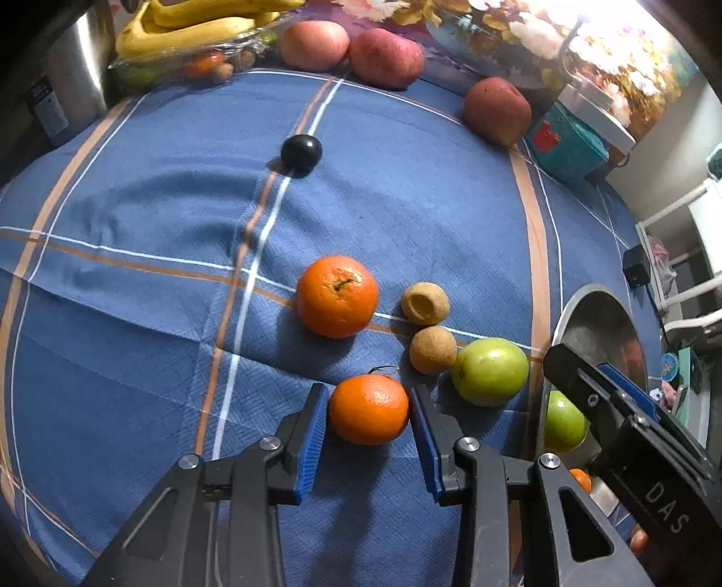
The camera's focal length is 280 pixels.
> If you stood facing the lens, would the green fruit located at (x=490, y=371) be on your right compared to the small orange located at (x=368, y=411)?
no
> Suppose the green fruit located at (x=490, y=371) gets bumped rightward in the photo. Does that move it toward the centre?
no
